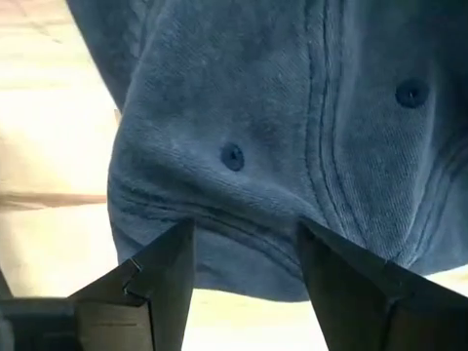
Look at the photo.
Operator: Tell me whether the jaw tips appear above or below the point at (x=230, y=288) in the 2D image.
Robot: above
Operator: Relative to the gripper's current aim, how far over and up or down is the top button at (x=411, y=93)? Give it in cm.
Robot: 5.7cm right and 4.6cm up
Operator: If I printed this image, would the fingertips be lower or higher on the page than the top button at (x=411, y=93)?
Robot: lower
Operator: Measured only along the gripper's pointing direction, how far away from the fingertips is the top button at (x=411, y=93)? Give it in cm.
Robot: 1.5cm
